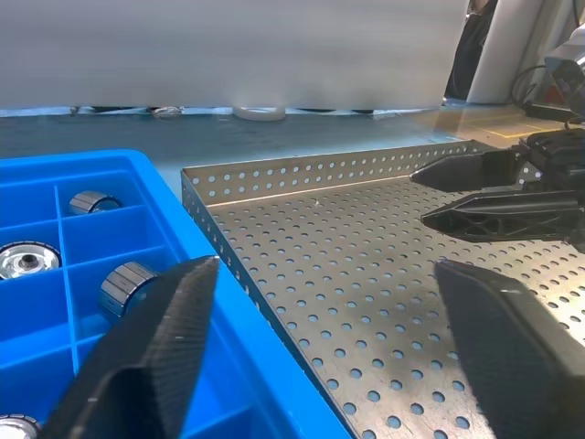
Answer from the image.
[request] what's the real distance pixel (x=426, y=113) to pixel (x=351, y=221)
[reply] 0.615 m
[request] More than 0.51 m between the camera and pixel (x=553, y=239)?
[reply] no
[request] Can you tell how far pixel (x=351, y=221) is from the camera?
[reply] 0.339 m
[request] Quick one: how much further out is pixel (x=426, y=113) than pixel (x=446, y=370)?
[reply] 0.641 m
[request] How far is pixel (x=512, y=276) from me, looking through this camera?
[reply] 0.280 m
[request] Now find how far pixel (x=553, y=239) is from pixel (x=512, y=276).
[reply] 0.073 m
